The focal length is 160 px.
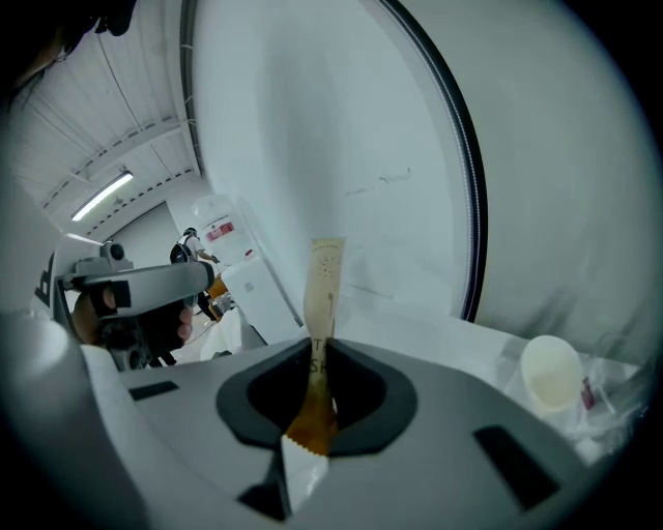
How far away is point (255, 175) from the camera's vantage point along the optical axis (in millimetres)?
479

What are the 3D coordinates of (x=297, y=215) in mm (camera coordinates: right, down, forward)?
(-82, -120, 389)

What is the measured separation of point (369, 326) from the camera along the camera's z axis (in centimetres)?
27.2

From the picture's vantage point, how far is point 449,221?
0.445ft

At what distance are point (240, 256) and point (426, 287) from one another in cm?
100.2

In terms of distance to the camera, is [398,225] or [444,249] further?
[398,225]

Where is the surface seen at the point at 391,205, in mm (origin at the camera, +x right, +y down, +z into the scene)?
(76, -71, 182)

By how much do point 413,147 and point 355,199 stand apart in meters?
0.109

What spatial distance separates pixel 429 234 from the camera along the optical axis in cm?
15.9

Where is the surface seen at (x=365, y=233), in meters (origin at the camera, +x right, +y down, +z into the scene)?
(0.056, -0.046, 0.242)

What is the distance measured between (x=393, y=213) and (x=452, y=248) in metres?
0.082

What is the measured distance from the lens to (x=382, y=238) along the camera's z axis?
0.717 ft

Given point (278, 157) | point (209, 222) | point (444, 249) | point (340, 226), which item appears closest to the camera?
point (444, 249)

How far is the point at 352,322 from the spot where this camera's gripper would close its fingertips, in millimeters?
212

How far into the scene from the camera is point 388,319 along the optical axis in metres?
0.259

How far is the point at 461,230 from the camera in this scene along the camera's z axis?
0.132 m

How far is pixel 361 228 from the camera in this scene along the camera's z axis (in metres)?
0.243

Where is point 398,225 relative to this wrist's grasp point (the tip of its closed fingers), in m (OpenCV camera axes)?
(0.094, -0.101, 0.081)

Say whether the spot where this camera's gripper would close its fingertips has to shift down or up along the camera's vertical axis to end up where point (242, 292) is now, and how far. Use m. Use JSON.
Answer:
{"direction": "down", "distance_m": 0.133}

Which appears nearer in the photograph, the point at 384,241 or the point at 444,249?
the point at 444,249

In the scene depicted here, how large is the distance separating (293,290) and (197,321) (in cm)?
298.3

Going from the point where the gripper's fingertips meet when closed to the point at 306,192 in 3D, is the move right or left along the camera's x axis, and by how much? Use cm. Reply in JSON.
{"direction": "left", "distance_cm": 4.2}

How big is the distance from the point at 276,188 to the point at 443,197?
1.355ft

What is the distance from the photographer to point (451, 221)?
0.134m

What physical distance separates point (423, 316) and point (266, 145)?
19.93 inches

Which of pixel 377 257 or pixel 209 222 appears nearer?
pixel 377 257

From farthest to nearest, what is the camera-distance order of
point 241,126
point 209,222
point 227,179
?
point 227,179
point 209,222
point 241,126
